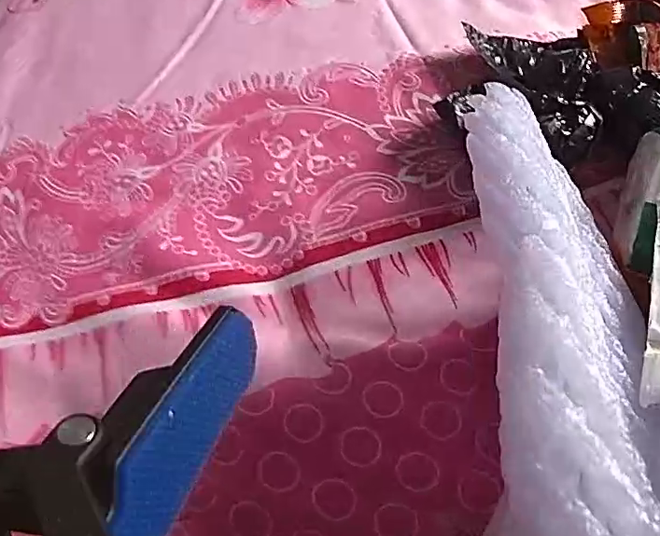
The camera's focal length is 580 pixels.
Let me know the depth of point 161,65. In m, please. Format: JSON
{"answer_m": 0.329}

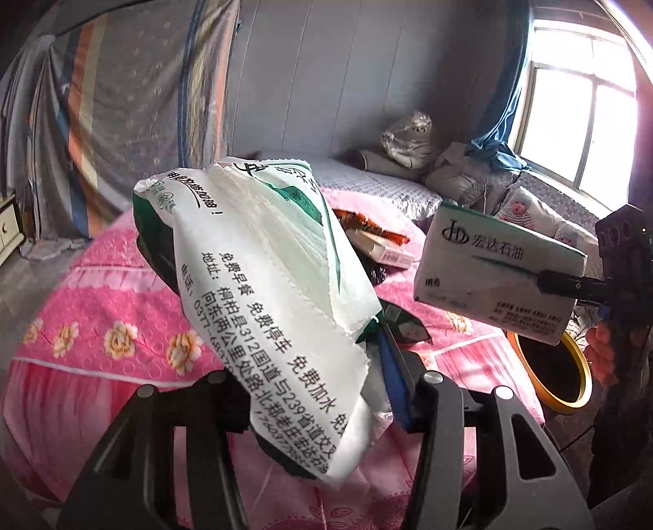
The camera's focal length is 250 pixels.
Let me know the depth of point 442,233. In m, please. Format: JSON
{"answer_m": 0.181}

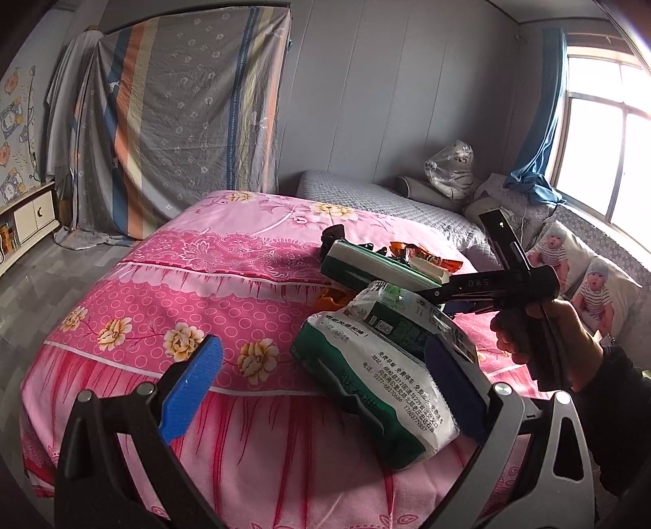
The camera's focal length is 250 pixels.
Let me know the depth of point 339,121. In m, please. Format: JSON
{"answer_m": 1.742}

